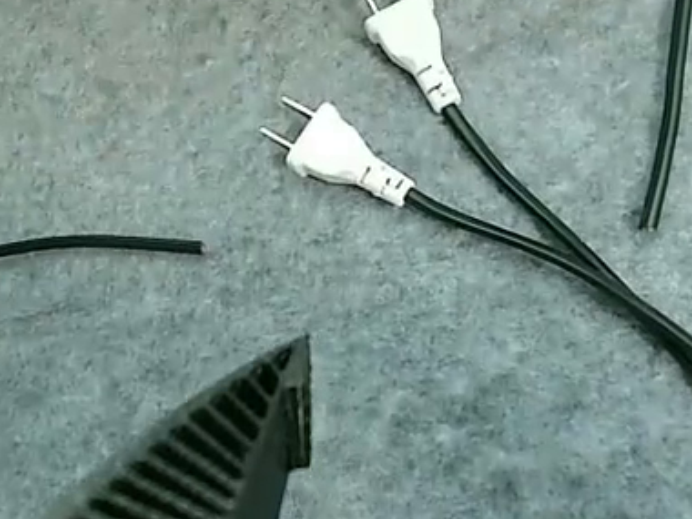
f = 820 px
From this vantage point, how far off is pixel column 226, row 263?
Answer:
10.4 in
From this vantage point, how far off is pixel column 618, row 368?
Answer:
9.0 in
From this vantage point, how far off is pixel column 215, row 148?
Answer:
10.9 in
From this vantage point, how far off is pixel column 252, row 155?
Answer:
10.8 in
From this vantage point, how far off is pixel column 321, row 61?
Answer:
11.0 in
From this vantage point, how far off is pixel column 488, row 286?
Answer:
9.6 in
